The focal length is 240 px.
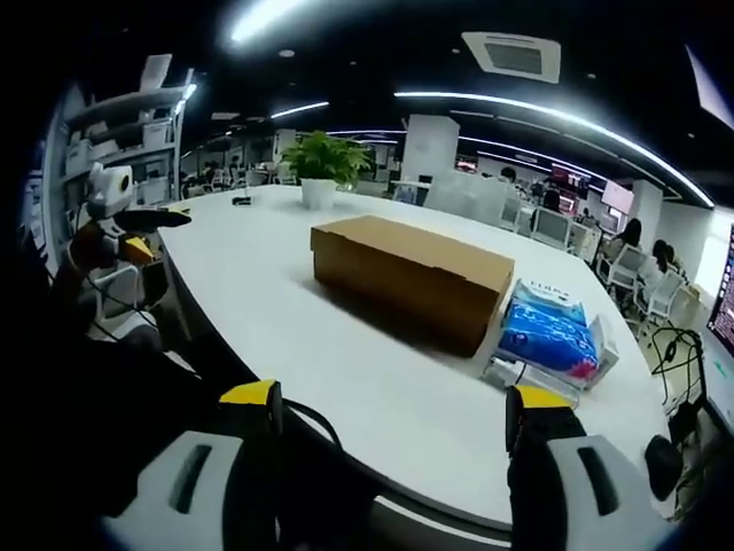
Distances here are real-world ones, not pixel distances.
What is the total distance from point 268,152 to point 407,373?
6.06 meters

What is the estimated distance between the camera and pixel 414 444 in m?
0.17

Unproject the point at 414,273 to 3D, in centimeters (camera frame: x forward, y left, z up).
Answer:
(30.3, -3.9, 0.7)

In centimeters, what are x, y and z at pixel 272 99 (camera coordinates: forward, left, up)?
(339.3, 218.9, 354.8)

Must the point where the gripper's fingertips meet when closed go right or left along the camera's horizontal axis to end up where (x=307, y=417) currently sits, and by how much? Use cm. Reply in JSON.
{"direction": "left", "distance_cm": 7.8}

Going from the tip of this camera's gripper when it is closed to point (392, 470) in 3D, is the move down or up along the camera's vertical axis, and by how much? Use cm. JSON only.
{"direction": "down", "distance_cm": 9.4}

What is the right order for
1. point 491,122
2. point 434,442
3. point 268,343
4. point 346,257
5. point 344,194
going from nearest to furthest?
1. point 434,442
2. point 268,343
3. point 346,257
4. point 344,194
5. point 491,122

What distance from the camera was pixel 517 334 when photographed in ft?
0.77

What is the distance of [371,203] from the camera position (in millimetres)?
1169

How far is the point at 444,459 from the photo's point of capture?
0.15 metres

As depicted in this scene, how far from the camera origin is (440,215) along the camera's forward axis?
112.8cm

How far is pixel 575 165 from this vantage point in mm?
3346

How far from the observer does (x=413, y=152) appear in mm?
4417

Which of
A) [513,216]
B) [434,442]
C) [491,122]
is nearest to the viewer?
[434,442]

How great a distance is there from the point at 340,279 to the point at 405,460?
11.20 inches

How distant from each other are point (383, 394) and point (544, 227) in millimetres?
2757

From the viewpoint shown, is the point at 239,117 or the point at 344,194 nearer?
the point at 344,194

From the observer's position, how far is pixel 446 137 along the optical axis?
13.655 ft

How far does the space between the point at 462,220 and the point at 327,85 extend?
3.87m

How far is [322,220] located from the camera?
78.5 centimetres

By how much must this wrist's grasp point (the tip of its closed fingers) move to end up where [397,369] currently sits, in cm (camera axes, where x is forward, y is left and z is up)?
(12.3, -0.4, -4.3)

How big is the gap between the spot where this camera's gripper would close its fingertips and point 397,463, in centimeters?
9.4

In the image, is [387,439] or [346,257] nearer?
[387,439]

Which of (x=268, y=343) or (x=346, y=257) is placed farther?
(x=346, y=257)

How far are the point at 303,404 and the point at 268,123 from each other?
619.7cm

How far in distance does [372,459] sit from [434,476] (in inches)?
2.05

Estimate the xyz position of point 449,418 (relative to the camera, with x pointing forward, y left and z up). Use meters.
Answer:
(0.195, -0.062, -0.131)
